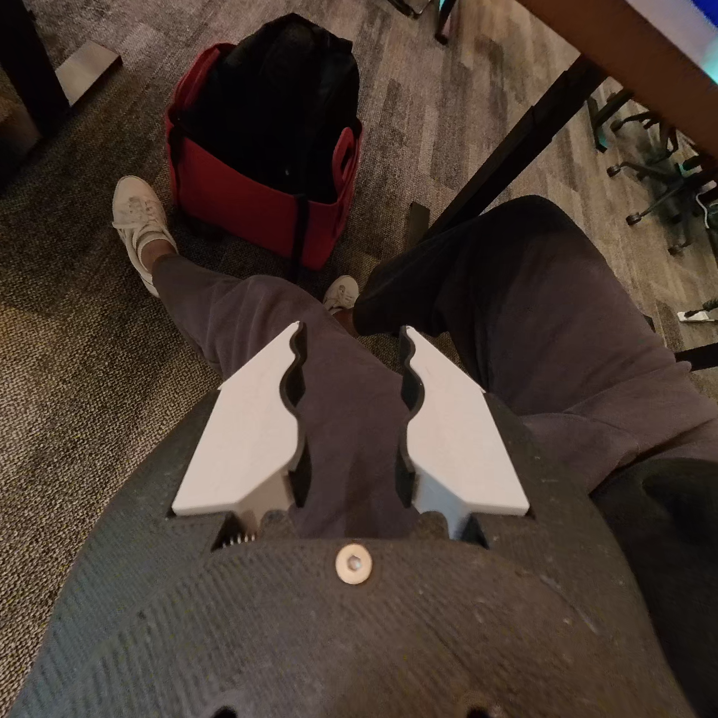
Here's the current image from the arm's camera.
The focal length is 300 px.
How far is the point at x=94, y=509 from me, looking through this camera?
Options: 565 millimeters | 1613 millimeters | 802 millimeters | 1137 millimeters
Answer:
565 millimeters
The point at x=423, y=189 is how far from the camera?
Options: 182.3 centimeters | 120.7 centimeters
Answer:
120.7 centimeters
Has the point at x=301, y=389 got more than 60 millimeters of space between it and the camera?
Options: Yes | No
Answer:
Yes
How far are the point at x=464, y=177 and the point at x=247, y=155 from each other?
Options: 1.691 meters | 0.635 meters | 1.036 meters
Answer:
1.036 meters
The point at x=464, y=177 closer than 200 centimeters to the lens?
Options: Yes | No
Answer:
Yes
